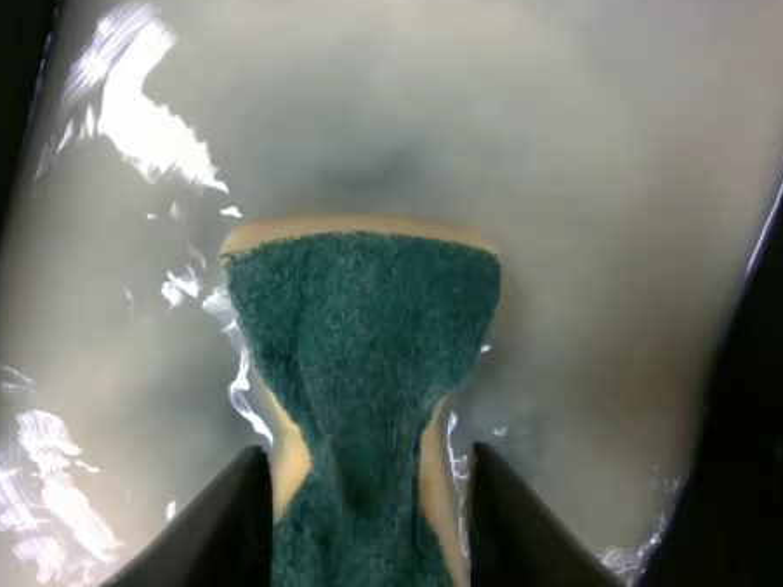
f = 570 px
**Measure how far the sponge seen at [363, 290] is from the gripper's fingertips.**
approx 3.2 centimeters

